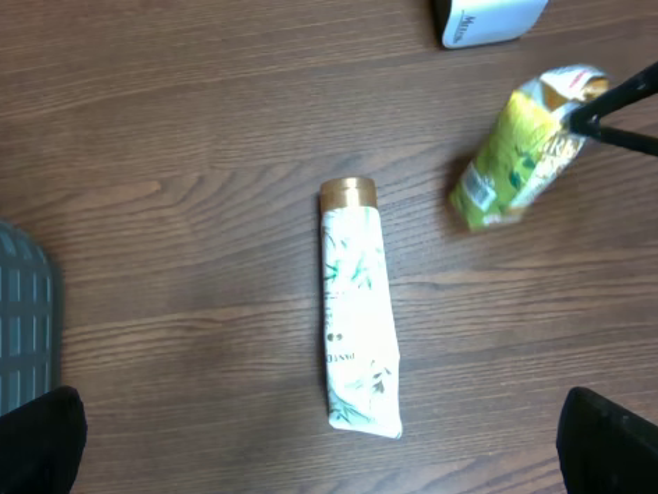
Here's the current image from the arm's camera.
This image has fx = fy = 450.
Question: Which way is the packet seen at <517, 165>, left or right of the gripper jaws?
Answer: Going by the photo, right.

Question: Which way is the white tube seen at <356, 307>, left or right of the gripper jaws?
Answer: Going by the photo, right.

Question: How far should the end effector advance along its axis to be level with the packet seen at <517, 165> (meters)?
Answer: Something like 0.241 m.

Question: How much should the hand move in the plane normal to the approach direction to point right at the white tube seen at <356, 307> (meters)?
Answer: It's 0.034 m to the right and 0.123 m down.

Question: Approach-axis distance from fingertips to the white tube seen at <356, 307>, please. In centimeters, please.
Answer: 23.1 cm in the pointing direction.

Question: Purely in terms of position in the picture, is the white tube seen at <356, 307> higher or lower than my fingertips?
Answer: The white tube seen at <356, 307> is higher in the picture.

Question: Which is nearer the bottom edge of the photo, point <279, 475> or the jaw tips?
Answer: Point <279, 475> is closer to the bottom edge than the jaw tips.

